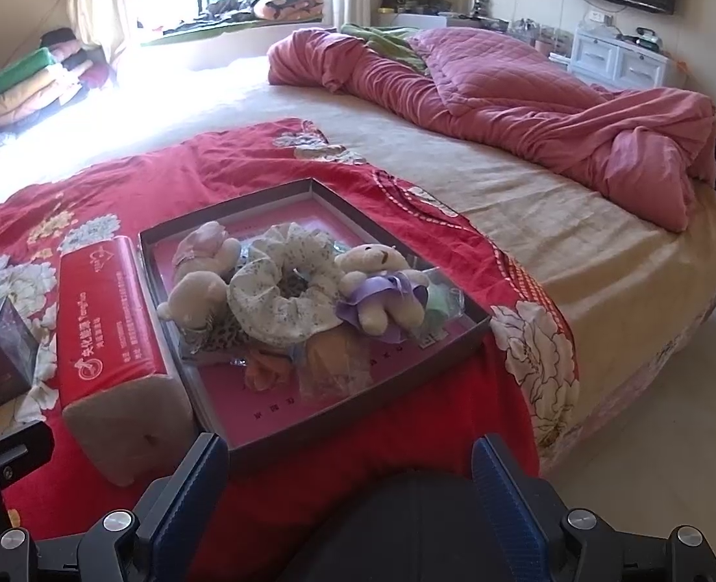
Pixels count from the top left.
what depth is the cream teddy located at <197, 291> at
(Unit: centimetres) 25.8 cm
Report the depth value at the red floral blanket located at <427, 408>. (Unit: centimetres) 27.9 cm
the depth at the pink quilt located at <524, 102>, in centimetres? 70.8 cm
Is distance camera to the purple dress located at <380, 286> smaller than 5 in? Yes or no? no
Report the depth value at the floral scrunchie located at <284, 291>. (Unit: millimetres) 280 mm
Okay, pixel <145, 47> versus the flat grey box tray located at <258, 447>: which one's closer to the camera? the flat grey box tray located at <258, 447>
